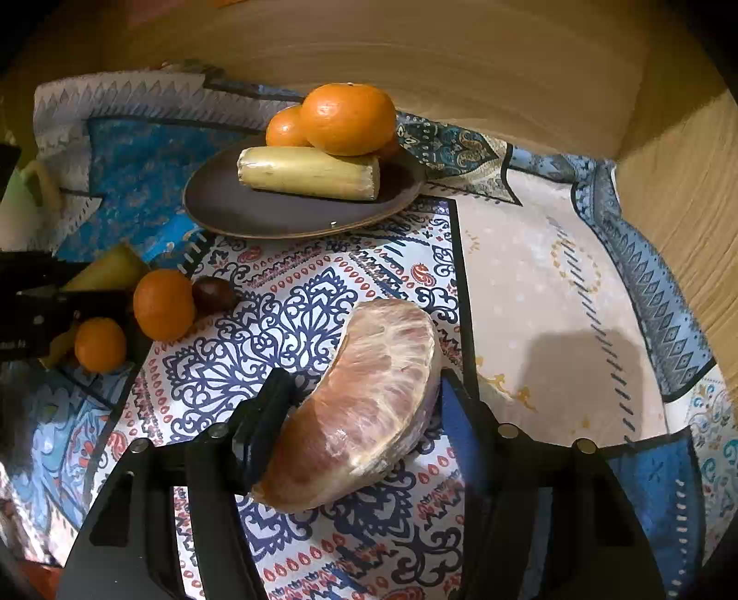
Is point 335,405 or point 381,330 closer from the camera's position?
point 335,405

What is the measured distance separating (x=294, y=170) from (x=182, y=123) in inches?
6.96

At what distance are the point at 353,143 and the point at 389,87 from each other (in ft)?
0.60

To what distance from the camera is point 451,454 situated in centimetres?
9.8

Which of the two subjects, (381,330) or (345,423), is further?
(381,330)

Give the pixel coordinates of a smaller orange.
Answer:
[100, 344]

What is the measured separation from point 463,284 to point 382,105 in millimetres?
121

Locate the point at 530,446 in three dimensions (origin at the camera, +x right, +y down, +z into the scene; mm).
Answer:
(48, 40, 64)

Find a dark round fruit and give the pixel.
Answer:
[212,296]

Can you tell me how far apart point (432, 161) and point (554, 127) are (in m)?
0.16

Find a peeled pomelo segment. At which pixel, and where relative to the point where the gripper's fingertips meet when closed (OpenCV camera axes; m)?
(369, 406), offset (0.002, -0.002, -0.036)

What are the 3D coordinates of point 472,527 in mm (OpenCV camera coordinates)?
(41, 82, 76)

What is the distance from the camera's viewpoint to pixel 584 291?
165 millimetres

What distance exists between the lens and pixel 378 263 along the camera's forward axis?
0.542 feet

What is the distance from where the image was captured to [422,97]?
0.25 meters

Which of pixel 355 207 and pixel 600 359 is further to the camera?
pixel 355 207

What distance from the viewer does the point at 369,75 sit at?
0.24 metres

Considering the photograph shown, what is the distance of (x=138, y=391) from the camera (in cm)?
10.8

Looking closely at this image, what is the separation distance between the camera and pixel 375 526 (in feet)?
0.27

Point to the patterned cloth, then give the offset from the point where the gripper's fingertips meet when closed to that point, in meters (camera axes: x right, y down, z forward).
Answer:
(295, 323), offset (-0.034, -0.028, 0.010)

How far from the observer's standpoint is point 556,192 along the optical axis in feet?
0.84
